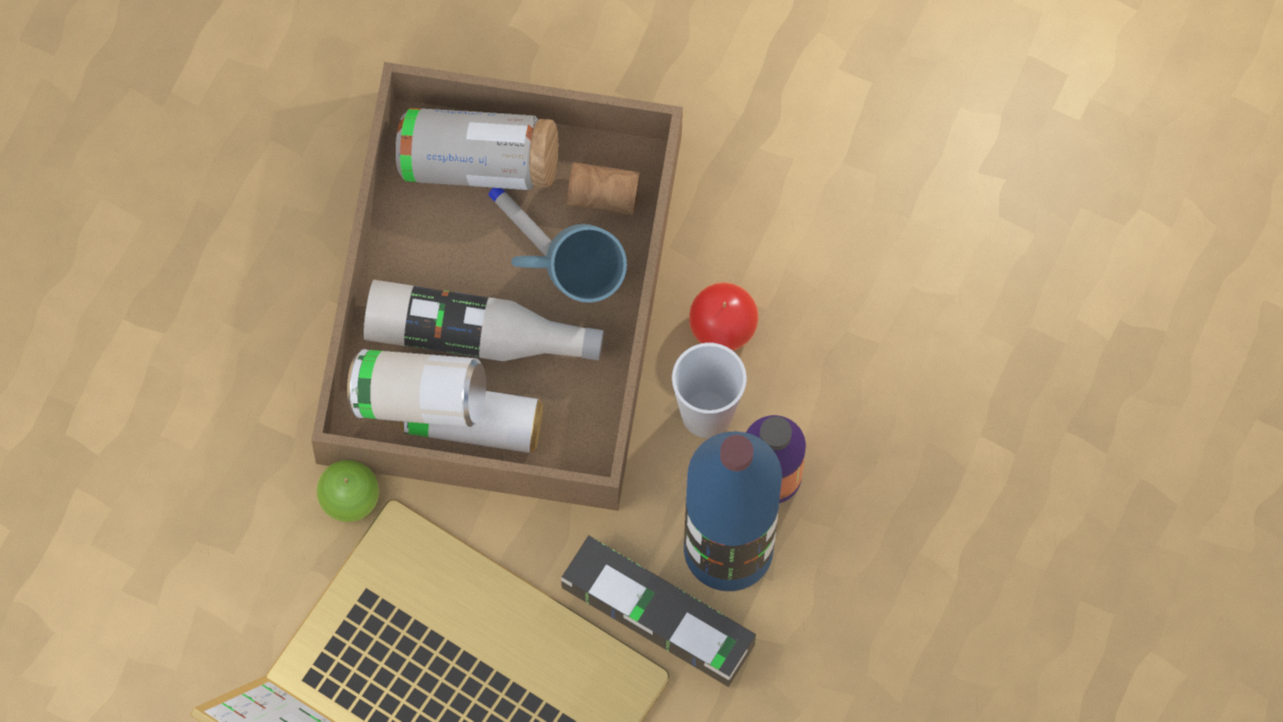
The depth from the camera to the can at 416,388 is 4.49 m.
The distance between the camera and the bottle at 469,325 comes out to 4.58 m.
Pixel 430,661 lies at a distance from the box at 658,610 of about 0.23 m.
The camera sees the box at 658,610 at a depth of 4.51 m.
